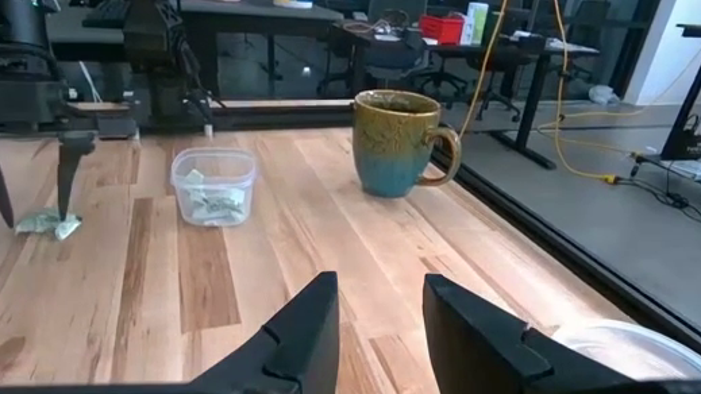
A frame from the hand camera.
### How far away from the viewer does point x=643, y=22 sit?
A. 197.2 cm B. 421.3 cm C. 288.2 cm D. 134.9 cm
B

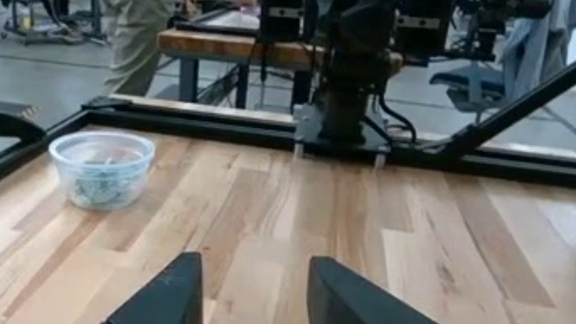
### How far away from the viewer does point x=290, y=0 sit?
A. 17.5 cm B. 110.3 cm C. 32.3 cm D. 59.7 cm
D

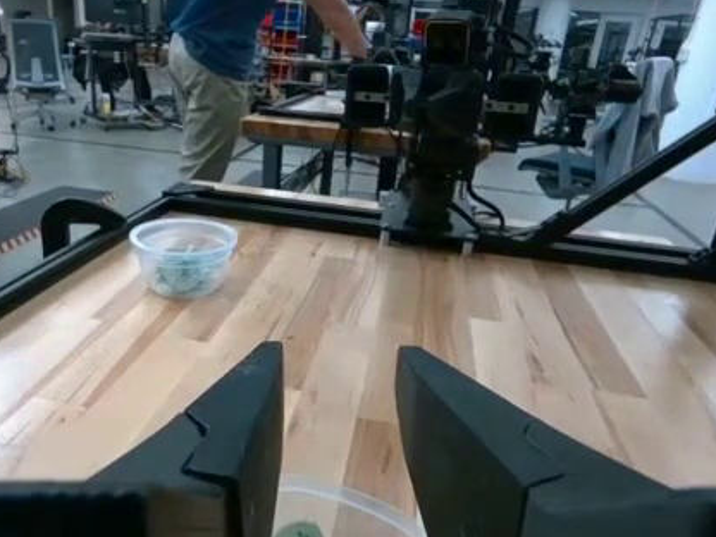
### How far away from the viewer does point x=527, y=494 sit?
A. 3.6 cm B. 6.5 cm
B

